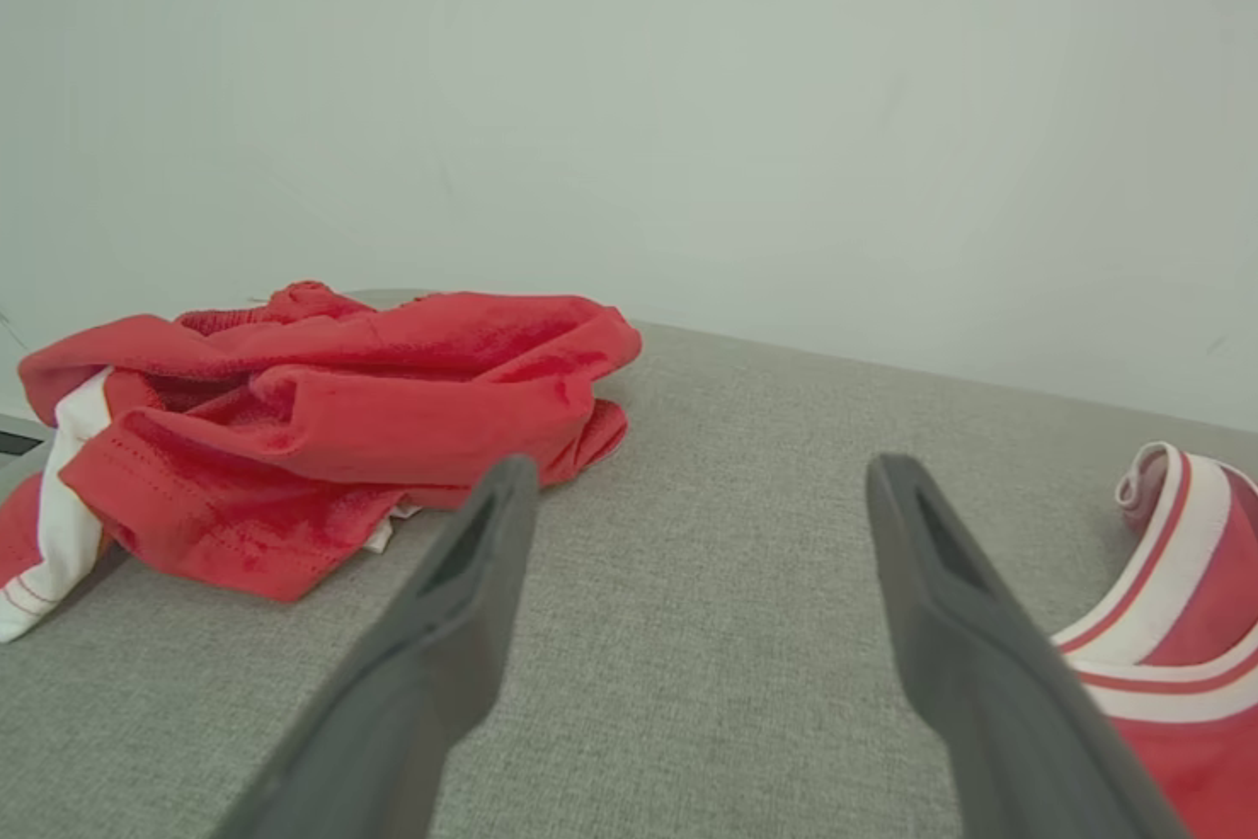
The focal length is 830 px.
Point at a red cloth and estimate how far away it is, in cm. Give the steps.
Location: (315, 409)
Endpoints: (71, 487), (598, 378)
Apparent span = sqrt((598 - 71)^2 + (487 - 378)^2) = 538 px
True span: about 16.2 cm
Distance from the camera = focal length * true span / apparent span = 830 * 16.2 / 538 = 25.0 cm
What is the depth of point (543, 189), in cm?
62.8
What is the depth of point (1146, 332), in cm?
60.2
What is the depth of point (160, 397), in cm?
27.2
